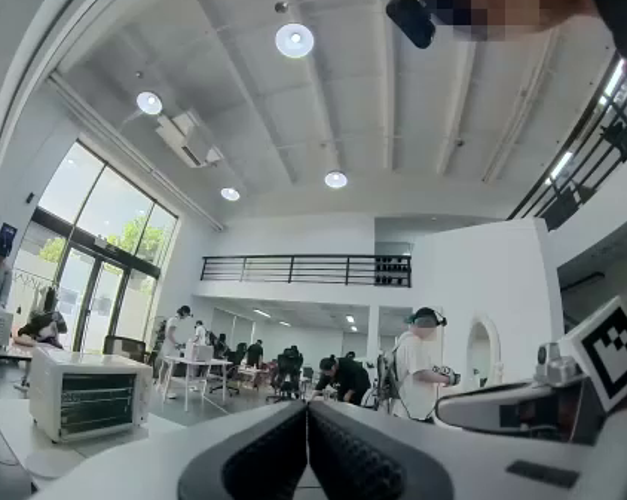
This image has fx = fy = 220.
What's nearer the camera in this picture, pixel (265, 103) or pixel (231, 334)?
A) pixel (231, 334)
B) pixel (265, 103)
B
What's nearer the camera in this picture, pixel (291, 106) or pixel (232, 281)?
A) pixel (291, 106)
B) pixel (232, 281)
A
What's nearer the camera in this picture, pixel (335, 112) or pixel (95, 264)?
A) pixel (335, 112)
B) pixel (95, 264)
B
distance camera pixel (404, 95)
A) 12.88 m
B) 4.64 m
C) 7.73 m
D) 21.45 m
B
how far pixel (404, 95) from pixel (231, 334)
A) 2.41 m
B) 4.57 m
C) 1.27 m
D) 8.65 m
D
